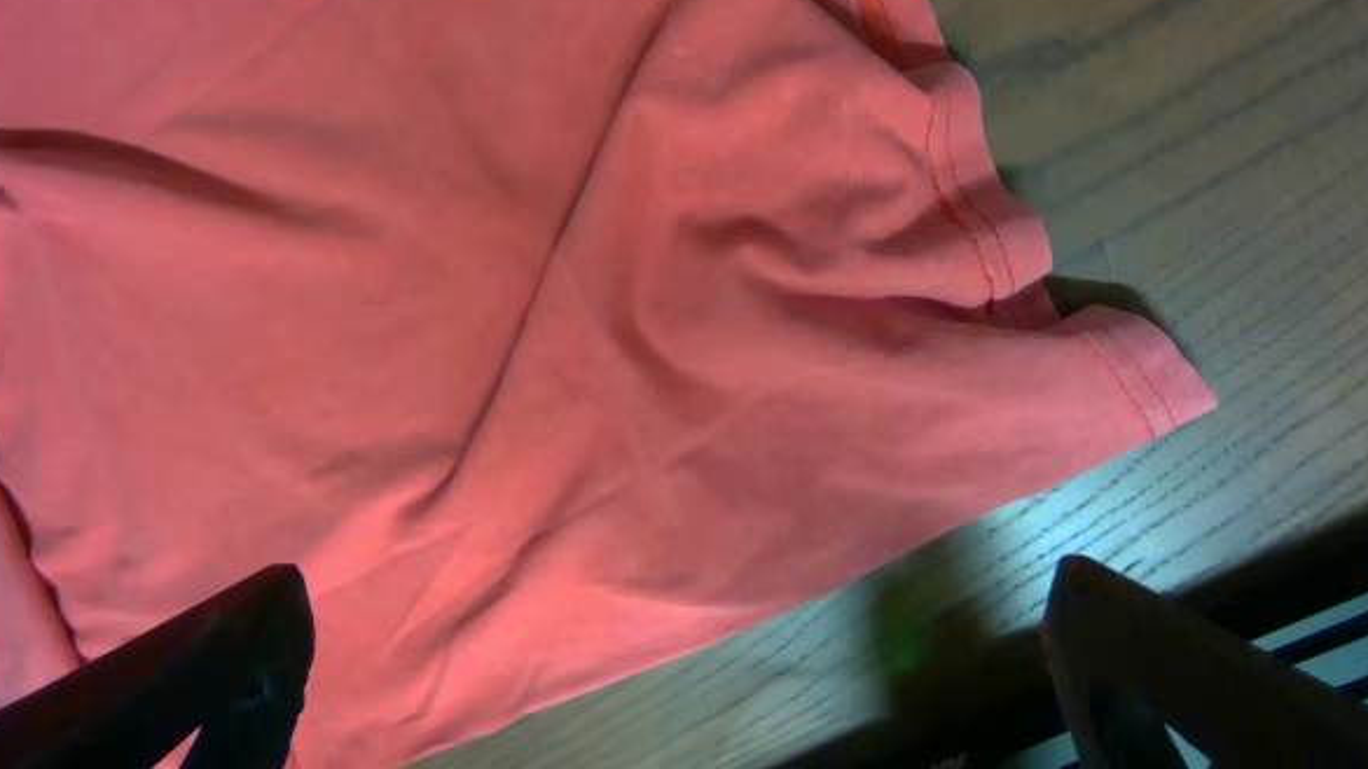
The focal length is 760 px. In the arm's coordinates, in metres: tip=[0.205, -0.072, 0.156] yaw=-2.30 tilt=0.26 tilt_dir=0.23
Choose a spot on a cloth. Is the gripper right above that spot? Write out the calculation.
Cloth: at (487, 246)
Going straight down, the gripper lands at: (782, 313)
Error right in the image ≈ -0.104 m
Error up in the image ≈ 0.019 m
Image right, in the arm's axes = (cos(yaw), sin(yaw)) = (cos(-2.30), sin(-2.30)) = (-0.666, -0.746)
Image up, in the arm's axes = (-sin(yaw), cos(yaw)) = (0.746, -0.666)
Move = error right × image right + error up × image up = -0.104 × (-0.666, -0.746) + 0.019 × (0.746, -0.666) = (0.083, 0.065) m
Goal = tip + move = (0.205, -0.072) + (0.083, 0.065) = (0.288, -0.007) m
Length of the move = √(0.083² + 0.065²) = 0.105 m
Lined up (within 0.02 m)? 0.105 ≥ 0.02, so no
